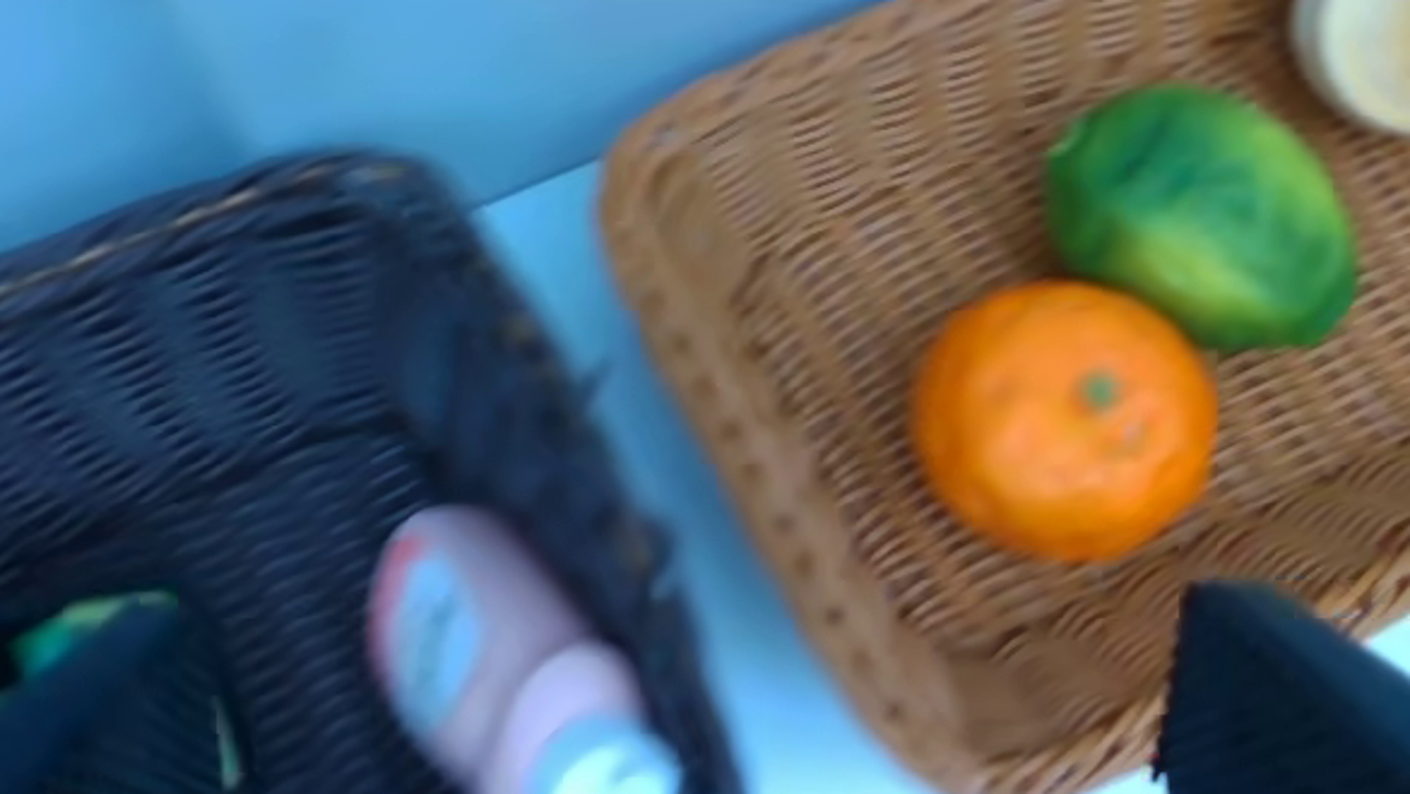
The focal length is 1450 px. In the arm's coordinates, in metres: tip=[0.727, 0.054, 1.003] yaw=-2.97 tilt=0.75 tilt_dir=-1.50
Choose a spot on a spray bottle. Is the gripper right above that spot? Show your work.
Spray bottle: pixel (508, 682)
Spot straight below the gripper: (591, 730)
Gap right in the image ≈ -0.016 m
Gap up in the image ≈ 0.011 m
Image right, in the arm's axes = (cos(yaw), sin(yaw)) = (cos(-2.97), sin(-2.97)) = (-0.985, -0.171)
Image up, in the arm's axes = (-sin(yaw), cos(yaw)) = (0.171, -0.985)
Move = gap right × image right + gap up × image up = -0.016 × (-0.985, -0.171) + 0.011 × (0.171, -0.985) = (0.018, -0.008) m
New position = tip + move = (0.727, 0.054) + (0.018, -0.008) = (0.745, 0.046) m
Length of the move = √(0.018² + (-0.008)²) = 0.01970 m
Lined up (within 0.02 m)? 0.01970 < 0.02, so yes
